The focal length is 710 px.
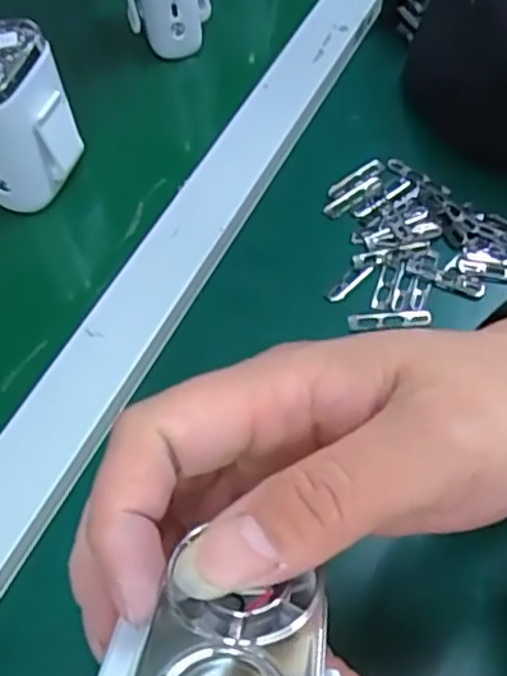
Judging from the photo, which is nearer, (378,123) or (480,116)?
(480,116)

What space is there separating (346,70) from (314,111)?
50 millimetres

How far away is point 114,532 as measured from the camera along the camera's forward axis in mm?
153

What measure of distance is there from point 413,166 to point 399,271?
8.4cm

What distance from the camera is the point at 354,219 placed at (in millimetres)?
417

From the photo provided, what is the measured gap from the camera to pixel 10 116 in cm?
38.5

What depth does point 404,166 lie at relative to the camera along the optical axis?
435 millimetres

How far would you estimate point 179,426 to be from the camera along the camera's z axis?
0.530 ft

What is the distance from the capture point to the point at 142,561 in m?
0.154

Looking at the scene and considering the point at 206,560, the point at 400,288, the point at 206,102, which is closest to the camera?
the point at 206,560

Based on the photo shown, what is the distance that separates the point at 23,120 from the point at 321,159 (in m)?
0.176

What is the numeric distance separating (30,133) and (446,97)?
0.240 metres

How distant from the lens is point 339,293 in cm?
38.4

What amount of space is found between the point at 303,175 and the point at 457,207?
0.096 metres

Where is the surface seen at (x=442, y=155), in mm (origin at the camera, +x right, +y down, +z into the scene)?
(120, -116, 450)

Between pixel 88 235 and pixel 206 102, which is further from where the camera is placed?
pixel 206 102

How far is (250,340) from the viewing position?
366 millimetres

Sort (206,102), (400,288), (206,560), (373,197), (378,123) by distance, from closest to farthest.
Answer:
(206,560) < (400,288) < (373,197) < (378,123) < (206,102)

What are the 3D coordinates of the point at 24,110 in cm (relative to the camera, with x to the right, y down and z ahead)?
(-12.1, -12.1, 39.0)

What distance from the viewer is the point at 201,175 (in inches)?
17.10

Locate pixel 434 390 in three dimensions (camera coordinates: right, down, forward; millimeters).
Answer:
(40, 11, 155)

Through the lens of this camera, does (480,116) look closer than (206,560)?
No

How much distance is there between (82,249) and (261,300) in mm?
167
